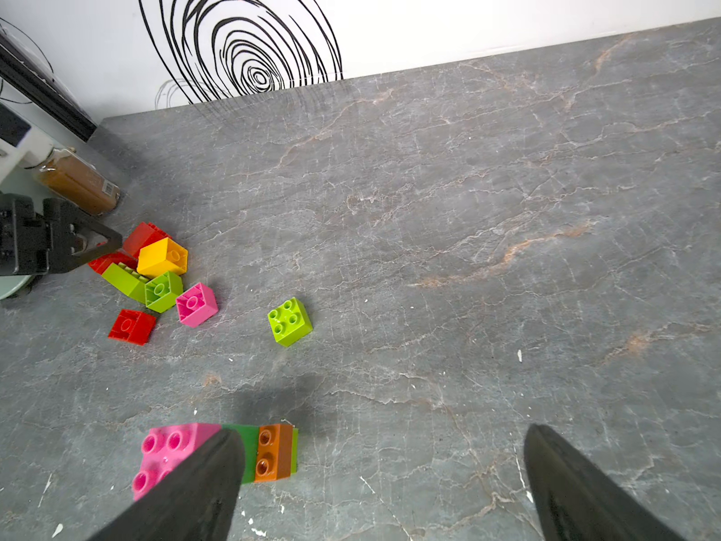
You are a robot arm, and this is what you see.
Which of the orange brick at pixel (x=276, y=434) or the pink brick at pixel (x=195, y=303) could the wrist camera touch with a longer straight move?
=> the pink brick
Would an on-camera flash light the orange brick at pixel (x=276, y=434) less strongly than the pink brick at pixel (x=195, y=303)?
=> no
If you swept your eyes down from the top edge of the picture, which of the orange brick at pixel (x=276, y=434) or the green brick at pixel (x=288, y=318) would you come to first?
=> the green brick
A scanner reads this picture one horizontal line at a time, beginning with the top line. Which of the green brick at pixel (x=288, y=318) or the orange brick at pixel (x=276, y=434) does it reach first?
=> the green brick
